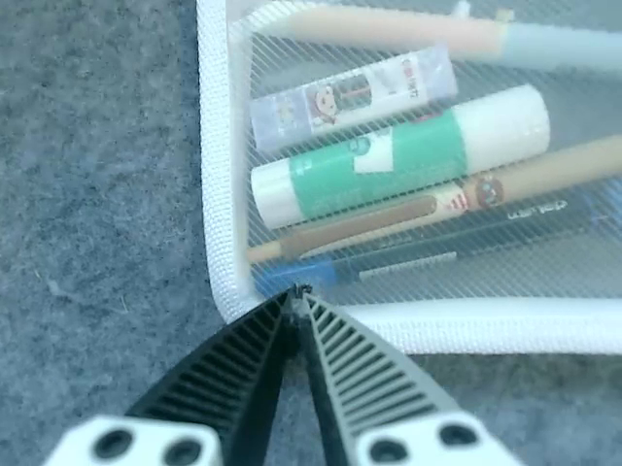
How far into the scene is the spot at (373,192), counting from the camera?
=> 141 mm
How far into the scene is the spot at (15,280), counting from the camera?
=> 167 mm
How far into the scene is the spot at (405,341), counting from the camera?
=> 133 mm
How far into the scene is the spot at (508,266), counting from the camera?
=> 132 mm
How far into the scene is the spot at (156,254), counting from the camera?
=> 156 mm
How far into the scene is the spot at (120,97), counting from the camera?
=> 167 mm
